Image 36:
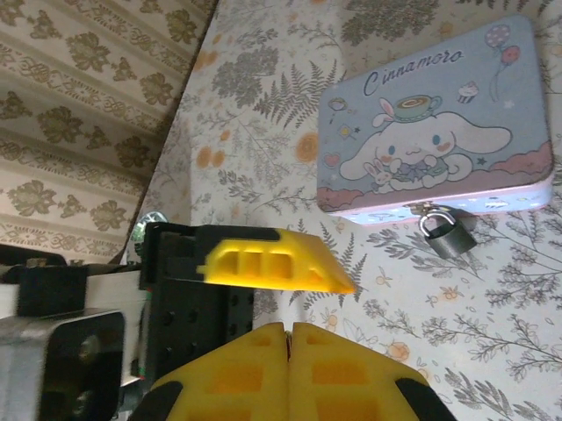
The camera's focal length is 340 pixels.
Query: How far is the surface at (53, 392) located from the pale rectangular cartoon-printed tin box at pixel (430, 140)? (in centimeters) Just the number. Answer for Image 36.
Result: 26.3
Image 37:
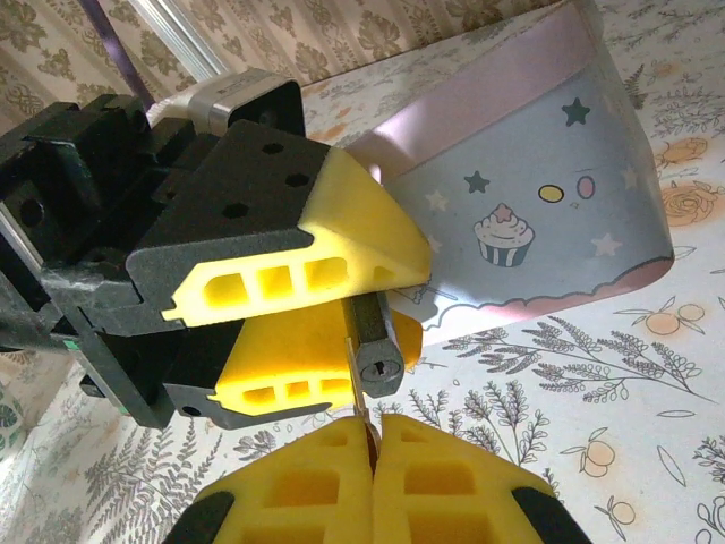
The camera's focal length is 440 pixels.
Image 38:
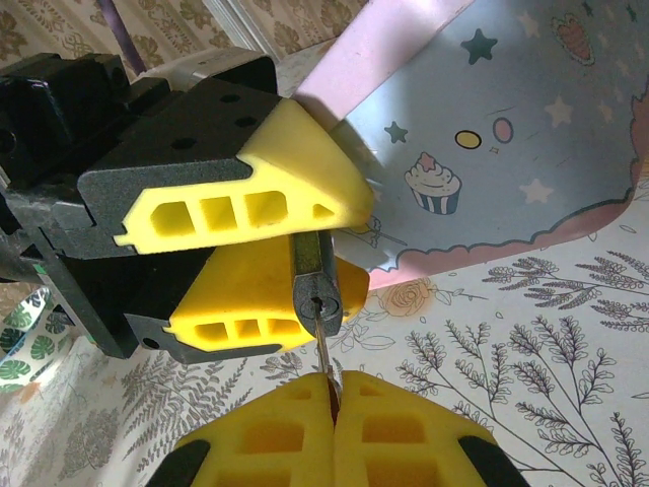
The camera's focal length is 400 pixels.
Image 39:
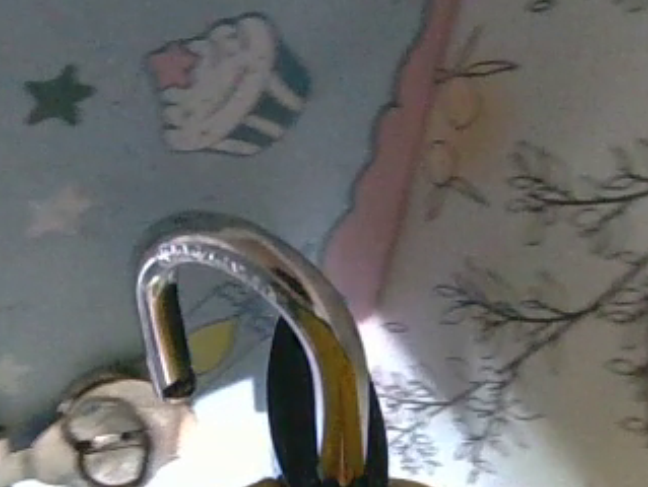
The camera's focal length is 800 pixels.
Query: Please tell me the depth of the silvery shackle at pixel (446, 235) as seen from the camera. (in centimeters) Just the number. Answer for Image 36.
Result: 27.8
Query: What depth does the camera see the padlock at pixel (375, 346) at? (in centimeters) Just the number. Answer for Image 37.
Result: 10.8
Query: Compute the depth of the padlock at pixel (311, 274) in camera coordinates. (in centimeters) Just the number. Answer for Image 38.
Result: 9.9
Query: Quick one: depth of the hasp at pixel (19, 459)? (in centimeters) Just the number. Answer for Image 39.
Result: 10.0
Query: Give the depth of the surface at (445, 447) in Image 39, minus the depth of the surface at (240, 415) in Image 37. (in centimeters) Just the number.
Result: -2.4
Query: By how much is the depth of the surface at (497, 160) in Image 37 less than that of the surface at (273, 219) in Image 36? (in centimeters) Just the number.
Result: 33.8
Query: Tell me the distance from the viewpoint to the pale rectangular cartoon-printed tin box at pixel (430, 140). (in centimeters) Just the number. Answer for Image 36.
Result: 25.9
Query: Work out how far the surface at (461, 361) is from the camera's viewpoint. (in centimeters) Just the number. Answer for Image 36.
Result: 27.6
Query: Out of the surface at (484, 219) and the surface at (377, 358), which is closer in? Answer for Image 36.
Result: surface at (377, 358)
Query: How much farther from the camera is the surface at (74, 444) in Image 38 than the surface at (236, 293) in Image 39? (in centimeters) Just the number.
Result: 20.6
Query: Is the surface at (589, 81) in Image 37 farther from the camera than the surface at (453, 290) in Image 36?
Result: no
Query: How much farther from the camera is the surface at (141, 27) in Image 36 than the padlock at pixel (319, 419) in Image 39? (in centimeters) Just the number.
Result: 57.8
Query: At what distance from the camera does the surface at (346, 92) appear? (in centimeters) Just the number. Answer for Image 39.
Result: 9.3
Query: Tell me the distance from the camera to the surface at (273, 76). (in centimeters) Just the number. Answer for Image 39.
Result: 8.6
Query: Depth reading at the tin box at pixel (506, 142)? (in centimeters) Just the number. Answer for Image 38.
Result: 8.9
